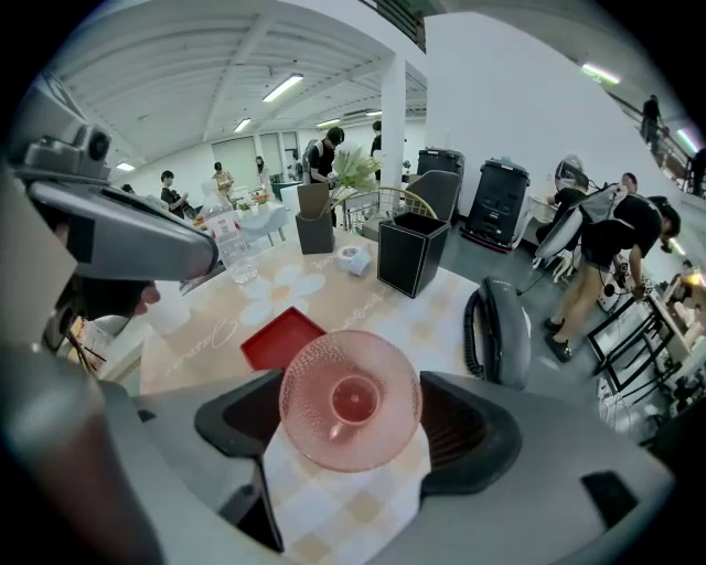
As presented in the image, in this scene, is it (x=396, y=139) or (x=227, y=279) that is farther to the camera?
(x=396, y=139)

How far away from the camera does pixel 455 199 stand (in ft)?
3.588

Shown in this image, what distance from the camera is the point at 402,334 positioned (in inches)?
9.12

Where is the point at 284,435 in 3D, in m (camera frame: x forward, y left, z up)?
(0.138, 0.075, -0.160)

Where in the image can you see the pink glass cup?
(350, 398)

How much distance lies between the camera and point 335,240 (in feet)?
1.521

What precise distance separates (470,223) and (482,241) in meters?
0.278

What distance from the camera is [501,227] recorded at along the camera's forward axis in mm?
1560

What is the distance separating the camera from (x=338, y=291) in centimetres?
30.7

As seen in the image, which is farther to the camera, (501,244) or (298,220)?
(501,244)

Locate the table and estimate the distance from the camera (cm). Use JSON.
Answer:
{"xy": [438, 309], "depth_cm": 26.0}

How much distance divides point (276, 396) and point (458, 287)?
13.16 inches

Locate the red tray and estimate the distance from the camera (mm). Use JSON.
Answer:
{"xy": [280, 333], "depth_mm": 237}

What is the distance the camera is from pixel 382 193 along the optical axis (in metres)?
2.045

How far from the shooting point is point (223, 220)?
254 millimetres

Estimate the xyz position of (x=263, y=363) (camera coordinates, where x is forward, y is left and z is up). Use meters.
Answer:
(0.201, 0.123, -0.103)

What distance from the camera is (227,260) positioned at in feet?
0.997

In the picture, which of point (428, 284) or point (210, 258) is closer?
point (210, 258)

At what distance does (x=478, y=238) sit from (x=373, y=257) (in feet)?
7.131

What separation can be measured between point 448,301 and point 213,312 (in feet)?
1.480
